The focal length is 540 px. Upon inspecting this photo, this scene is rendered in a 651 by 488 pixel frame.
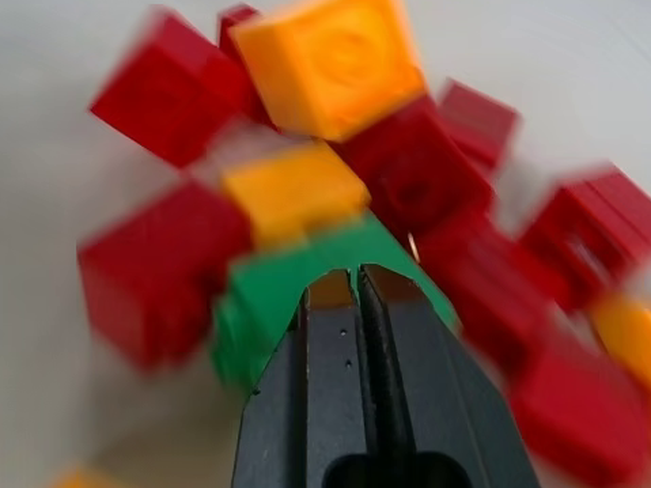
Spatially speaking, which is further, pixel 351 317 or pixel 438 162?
pixel 438 162

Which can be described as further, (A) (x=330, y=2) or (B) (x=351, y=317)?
(A) (x=330, y=2)

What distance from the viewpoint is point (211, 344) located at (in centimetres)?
13.3

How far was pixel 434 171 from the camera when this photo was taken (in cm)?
15.4

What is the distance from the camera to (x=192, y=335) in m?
0.128

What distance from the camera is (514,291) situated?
0.475 feet

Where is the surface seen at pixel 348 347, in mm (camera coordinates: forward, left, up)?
(69, -3, -13)

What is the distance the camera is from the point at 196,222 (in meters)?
0.125

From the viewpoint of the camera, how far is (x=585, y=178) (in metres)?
0.160

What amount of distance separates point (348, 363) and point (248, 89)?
116mm

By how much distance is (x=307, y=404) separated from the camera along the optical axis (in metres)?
0.062

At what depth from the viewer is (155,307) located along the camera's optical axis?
117 millimetres

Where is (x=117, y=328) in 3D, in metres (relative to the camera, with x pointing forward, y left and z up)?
(0.126, 0.049, -0.020)

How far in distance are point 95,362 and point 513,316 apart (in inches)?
4.17

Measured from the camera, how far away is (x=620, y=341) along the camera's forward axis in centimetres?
15.0

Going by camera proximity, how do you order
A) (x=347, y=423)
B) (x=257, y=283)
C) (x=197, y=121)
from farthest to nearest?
(x=197, y=121)
(x=257, y=283)
(x=347, y=423)

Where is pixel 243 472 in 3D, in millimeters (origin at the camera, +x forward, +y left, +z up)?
(59, 9, -25)

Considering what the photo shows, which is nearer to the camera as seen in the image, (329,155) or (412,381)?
(412,381)

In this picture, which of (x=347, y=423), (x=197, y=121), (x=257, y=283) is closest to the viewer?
(x=347, y=423)

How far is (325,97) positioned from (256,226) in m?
0.041

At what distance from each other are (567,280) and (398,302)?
9.9 centimetres

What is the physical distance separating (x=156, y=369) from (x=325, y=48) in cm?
9.2

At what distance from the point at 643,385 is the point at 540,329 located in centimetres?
3.1
